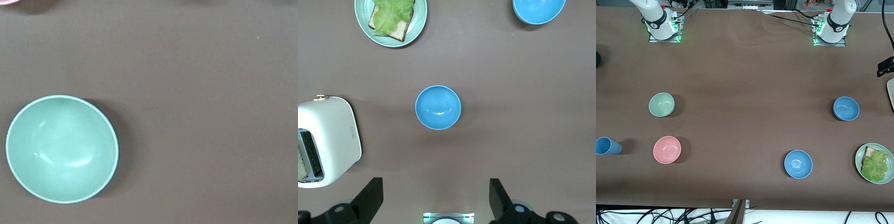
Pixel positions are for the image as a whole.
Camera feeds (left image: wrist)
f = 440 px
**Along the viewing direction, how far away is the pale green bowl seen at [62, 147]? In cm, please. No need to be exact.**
59cm

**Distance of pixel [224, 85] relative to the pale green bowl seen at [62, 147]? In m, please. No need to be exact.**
0.23m

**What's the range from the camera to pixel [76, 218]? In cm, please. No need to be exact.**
61cm

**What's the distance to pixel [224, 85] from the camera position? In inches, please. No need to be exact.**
23in

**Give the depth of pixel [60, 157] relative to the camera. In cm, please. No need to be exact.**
59cm

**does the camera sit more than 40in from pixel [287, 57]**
no

